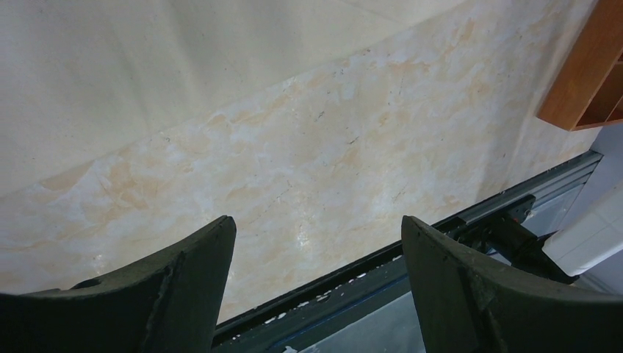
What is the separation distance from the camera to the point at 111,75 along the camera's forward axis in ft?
0.602

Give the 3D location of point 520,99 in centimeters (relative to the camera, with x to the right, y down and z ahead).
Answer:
(26.2, -9.9, 40.4)

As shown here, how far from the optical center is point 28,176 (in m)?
0.188

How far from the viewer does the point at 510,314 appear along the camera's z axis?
0.063 meters

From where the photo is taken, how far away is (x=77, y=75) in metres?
0.176

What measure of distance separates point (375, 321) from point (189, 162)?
1.523 ft

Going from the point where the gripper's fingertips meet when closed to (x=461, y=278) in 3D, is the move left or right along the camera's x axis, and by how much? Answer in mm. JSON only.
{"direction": "right", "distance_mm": 39}

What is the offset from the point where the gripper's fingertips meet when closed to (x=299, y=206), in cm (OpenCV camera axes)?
(-1.7, 1.0, 17.1)

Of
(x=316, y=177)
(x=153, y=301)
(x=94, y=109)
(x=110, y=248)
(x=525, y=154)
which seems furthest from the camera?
(x=525, y=154)

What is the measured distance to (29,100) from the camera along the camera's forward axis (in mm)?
172

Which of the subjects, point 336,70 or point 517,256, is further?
point 517,256

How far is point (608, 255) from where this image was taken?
388 millimetres

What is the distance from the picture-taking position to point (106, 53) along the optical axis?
0.177m

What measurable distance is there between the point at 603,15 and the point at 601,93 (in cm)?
11.9

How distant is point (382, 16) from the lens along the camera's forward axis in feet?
0.807

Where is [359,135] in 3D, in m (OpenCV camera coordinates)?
(0.041, -0.039, 0.306)

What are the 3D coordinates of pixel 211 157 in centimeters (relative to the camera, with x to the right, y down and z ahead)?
(-8.1, -1.5, 24.4)

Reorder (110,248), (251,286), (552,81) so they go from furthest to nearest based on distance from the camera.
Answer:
(552,81) > (251,286) > (110,248)

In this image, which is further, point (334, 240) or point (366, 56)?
point (334, 240)

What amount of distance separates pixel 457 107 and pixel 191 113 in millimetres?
280

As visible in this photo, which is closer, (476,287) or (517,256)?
(476,287)

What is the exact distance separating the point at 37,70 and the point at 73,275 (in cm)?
15.9

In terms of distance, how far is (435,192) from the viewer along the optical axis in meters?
0.430

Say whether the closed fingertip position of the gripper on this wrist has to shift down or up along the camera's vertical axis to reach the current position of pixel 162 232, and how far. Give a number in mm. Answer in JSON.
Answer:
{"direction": "down", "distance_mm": 27}

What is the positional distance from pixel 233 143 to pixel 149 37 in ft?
0.297

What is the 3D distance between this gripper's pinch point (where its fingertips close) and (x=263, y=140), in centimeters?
12.7

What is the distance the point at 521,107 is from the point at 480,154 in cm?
8.0
